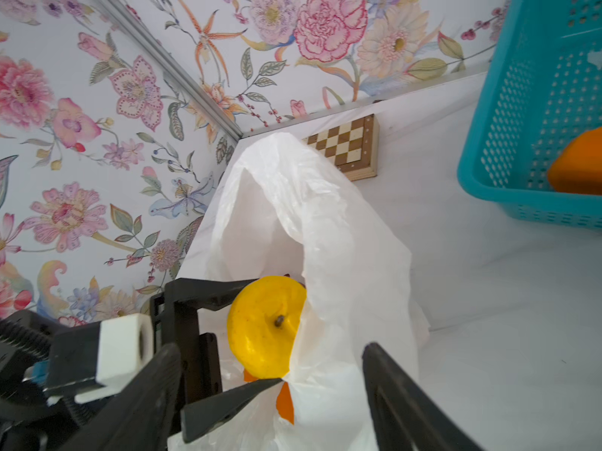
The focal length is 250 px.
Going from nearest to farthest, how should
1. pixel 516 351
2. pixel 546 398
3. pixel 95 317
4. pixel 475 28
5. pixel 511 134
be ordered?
pixel 546 398, pixel 516 351, pixel 511 134, pixel 475 28, pixel 95 317

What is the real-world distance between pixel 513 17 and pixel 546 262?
27.5 cm

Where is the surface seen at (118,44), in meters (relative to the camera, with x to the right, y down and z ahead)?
(-0.471, -0.439, 0.573)

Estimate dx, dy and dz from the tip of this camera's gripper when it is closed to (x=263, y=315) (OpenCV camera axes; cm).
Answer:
(-1.6, 1.7, 9.6)

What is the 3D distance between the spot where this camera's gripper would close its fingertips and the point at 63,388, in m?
0.115

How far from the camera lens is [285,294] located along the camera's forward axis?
0.662ft

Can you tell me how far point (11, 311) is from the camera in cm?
46.0

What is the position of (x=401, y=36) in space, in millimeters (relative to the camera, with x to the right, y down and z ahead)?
(184, -331, 484)

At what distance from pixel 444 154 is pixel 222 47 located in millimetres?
551

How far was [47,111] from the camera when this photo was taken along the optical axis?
47.7cm

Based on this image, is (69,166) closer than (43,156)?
No

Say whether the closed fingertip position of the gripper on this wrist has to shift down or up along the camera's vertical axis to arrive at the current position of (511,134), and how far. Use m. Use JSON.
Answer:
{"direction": "up", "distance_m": 0.152}

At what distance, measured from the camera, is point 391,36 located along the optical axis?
1.604 ft

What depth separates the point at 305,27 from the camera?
51.3 cm

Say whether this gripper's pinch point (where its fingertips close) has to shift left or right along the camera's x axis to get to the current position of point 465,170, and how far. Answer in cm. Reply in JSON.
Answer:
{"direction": "right", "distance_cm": 18.2}

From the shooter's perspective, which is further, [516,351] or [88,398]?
[516,351]

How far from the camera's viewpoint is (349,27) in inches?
19.45

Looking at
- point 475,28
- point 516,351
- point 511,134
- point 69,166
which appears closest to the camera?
point 516,351

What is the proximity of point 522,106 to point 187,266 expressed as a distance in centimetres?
72.3

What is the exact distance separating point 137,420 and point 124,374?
0.082 metres

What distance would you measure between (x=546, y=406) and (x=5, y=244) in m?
0.852

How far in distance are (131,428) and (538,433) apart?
345 millimetres

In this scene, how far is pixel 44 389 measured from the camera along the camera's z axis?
116 mm

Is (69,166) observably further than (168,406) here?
Yes

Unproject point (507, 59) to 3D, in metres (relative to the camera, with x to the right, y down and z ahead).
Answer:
(0.237, -0.183, 0.322)

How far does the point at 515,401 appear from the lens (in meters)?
0.279

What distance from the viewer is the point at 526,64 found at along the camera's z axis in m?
0.358
